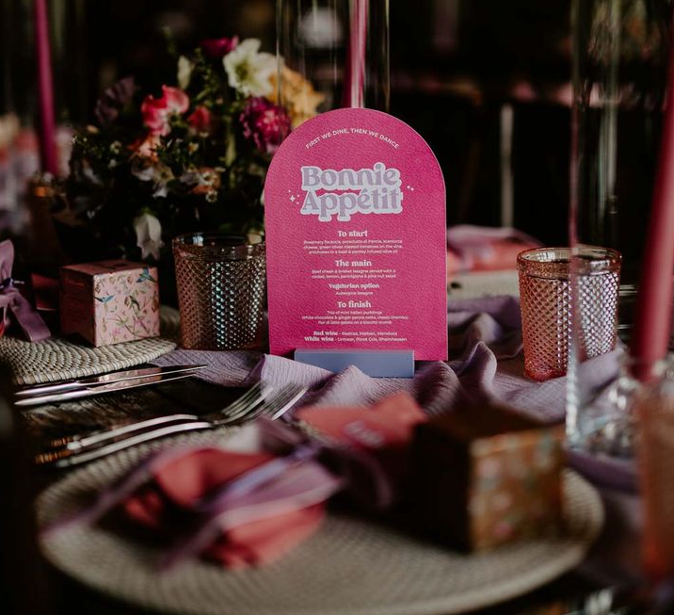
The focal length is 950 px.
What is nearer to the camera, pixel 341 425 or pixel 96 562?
pixel 96 562

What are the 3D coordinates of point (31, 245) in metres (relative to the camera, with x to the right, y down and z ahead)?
(-0.60, -0.12, 1.86)

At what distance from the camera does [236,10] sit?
7916 millimetres

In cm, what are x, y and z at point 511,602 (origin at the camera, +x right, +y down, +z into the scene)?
(10, 17, 56)

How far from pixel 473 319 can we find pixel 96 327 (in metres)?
0.47

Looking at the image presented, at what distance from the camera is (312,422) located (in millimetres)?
777

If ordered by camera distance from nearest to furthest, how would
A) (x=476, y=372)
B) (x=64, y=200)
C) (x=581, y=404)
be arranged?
(x=581, y=404) → (x=476, y=372) → (x=64, y=200)

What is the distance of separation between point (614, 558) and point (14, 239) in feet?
5.25

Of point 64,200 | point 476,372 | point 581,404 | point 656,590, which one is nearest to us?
point 656,590

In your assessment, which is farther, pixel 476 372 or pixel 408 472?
pixel 476 372

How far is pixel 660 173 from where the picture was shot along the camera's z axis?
67cm

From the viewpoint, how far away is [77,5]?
84.6 inches

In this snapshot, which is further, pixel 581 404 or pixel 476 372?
pixel 476 372

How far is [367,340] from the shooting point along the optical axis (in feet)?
3.36

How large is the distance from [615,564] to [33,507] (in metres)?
0.36

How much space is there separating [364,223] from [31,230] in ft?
3.50

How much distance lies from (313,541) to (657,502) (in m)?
0.21

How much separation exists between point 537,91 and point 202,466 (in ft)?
12.9

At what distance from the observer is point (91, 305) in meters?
1.09

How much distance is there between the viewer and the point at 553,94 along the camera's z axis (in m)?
4.17

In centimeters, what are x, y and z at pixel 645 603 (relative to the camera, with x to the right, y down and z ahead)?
(18, 17, 55)

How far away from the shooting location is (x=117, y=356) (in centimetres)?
107

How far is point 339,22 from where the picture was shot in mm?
1097
